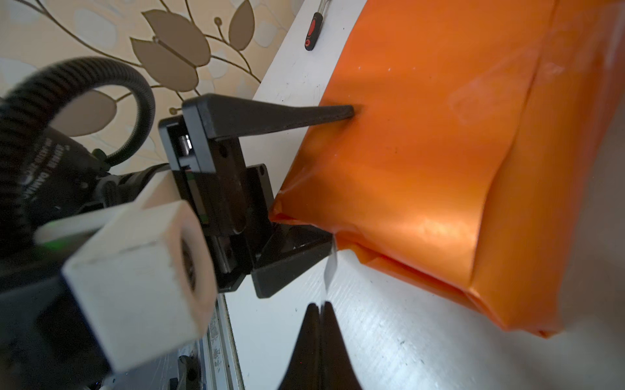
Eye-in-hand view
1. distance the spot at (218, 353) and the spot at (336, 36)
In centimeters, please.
~45.5 cm
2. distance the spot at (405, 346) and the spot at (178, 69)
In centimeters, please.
~65.7 cm
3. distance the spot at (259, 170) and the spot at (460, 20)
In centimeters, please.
~14.3 cm
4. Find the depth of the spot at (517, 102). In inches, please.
~2.8 in
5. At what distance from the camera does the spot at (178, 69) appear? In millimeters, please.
~520 mm
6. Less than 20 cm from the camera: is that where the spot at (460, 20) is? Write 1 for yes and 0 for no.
1
